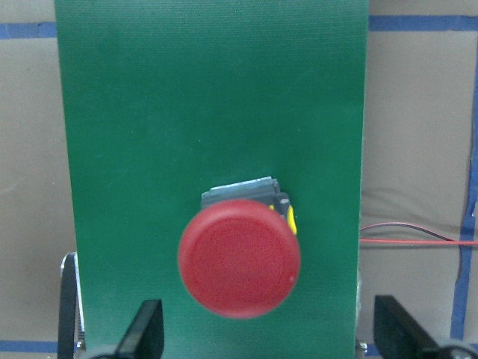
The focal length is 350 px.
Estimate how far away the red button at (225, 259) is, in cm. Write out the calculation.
Physical size: about 5.0 cm
Edge pixels: (178, 259), (299, 259)
Apparent size = 299 - 178 = 121 px
Depth = focal length * physical size / apparent size = 350 * 5.0 / 121 = 14.5 cm
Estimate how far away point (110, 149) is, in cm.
17.5
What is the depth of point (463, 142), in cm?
23.9
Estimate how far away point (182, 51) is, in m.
0.17
